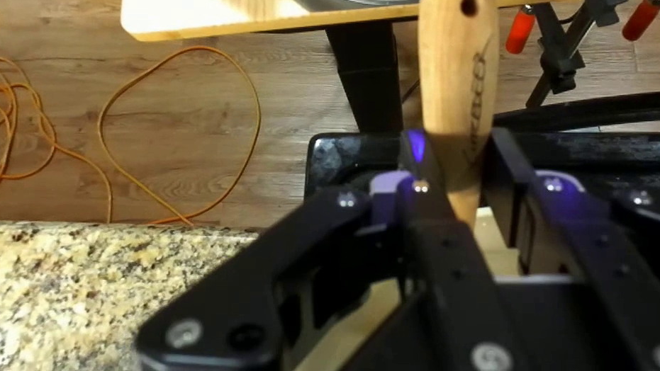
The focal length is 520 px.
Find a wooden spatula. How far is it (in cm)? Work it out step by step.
Pixel: (459, 14)
Endpoints: (420, 73), (498, 73)
Span in pixels = 498 − 420 = 78 px
Physical span ≈ 2.3 cm
Depth = focal length × physical span ÷ span in pixels = 520 × 2.3 ÷ 78 = 15.3 cm
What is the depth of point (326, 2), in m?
0.438
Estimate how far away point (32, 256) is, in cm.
42.4
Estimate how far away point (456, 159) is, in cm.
16.5
